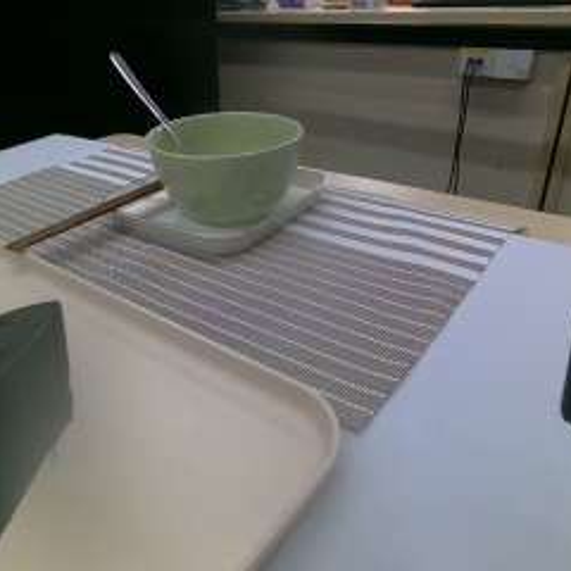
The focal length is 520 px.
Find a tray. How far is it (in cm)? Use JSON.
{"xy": [179, 481], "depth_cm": 20.2}
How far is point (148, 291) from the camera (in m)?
0.331
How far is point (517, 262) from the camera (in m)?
0.344
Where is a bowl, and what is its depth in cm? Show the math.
Location: (224, 182)
Opposite edges: (155, 168), (296, 168)
Size in the image = 296 - 155 = 141 px
True size: about 10.2 cm
Distance from the camera = focal length * true size / size in the image = 520 * 10.2 / 141 = 37.6 cm
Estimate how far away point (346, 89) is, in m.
1.560
